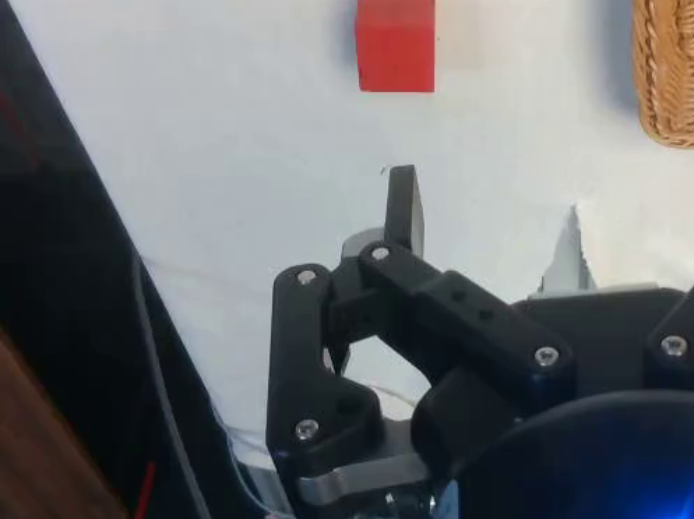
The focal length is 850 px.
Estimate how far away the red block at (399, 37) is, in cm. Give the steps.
Real span ≈ 4.8 cm
Edge pixels: (356, 37), (434, 37)
Apparent span = 434 − 356 = 78 px
Distance = focal length × real span / apparent span = 850 × 4.8 / 78 = 52.3 cm
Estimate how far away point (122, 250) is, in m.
1.48
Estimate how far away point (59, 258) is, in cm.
148.7
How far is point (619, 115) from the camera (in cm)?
62.5
